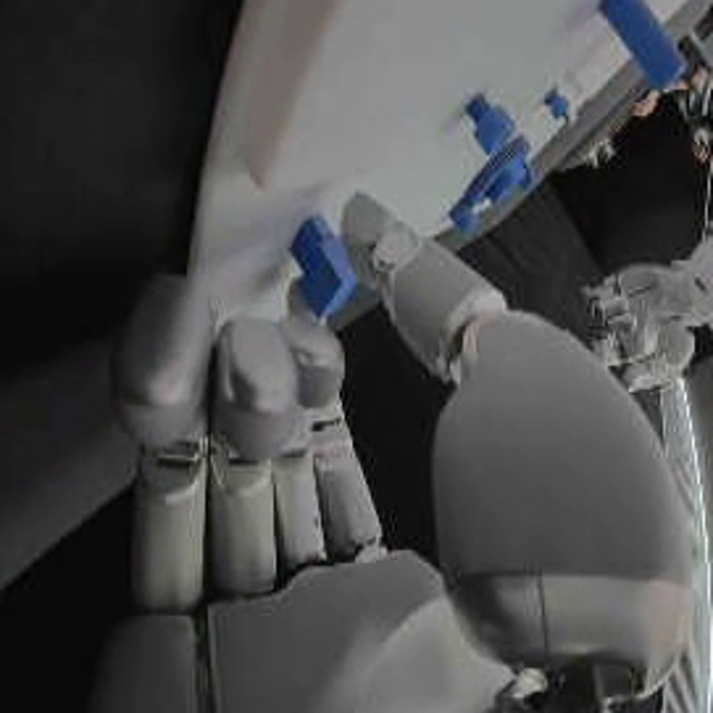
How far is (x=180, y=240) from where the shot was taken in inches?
3.55

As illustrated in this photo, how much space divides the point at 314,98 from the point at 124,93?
35mm

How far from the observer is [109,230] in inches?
2.71

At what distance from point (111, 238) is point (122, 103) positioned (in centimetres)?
2.9

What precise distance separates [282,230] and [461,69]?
0.069m

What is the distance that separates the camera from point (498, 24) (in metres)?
0.069

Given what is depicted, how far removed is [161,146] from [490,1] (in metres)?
0.075

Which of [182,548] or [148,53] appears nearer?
[148,53]

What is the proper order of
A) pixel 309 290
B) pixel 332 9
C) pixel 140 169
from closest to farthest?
pixel 332 9
pixel 140 169
pixel 309 290

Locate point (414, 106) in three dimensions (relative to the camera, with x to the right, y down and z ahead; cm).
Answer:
(1.4, -5.0, 8.0)

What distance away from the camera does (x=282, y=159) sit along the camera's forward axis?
63 mm

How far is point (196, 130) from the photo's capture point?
0.067 metres

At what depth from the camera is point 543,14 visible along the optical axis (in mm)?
76

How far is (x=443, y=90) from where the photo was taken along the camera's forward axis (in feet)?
0.270

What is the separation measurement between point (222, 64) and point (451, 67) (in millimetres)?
53

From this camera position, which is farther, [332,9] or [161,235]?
[161,235]

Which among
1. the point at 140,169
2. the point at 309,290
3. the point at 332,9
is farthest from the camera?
the point at 309,290

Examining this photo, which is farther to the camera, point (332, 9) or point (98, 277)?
point (98, 277)

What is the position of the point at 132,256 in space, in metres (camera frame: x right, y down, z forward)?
(-0.058, -0.020, 0.081)

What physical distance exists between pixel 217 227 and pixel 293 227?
3.7 centimetres

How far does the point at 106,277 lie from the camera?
0.078 metres

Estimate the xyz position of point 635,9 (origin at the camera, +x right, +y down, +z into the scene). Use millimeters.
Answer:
(96, -99, 77)

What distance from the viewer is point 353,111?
66 millimetres
